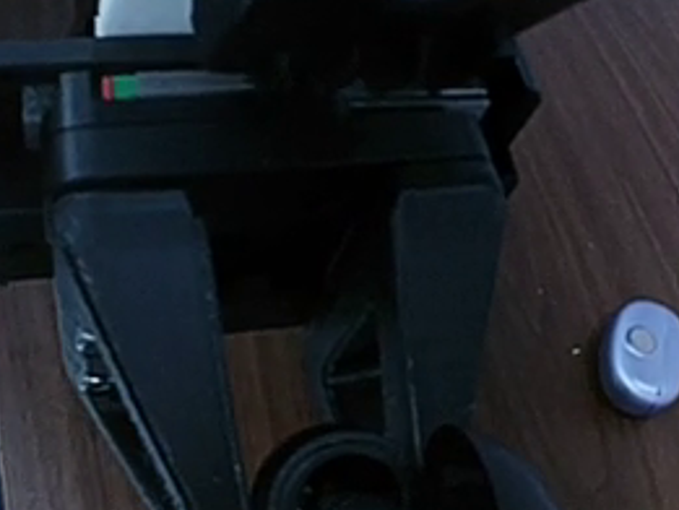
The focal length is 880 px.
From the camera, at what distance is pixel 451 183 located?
139 millimetres

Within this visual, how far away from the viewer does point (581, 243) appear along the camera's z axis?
19.25 inches

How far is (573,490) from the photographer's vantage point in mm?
407

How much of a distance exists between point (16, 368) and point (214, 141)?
28.9 cm

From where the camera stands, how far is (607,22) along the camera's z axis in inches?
23.75

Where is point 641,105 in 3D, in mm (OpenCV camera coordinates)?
(202, -99, 563)

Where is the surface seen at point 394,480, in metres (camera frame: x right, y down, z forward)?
(0.007, 0.032, 0.122)

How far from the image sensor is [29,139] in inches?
5.17

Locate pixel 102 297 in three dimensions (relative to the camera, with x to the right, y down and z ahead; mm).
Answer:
(-33, 6, 119)

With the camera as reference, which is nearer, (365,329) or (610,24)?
(365,329)

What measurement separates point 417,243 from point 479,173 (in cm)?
1.8

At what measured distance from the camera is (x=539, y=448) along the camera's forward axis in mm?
416

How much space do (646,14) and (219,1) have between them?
60.6 centimetres

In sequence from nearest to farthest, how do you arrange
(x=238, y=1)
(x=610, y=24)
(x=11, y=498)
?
(x=238, y=1), (x=11, y=498), (x=610, y=24)

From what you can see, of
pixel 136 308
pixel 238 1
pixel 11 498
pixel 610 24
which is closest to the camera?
pixel 238 1

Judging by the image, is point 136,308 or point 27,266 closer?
point 136,308

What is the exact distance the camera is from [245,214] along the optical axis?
0.452ft

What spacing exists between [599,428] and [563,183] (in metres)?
0.154

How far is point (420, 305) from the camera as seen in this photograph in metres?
0.131

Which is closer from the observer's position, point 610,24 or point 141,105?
point 141,105

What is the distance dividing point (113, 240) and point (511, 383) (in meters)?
0.340

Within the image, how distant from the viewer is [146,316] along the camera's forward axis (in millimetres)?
120
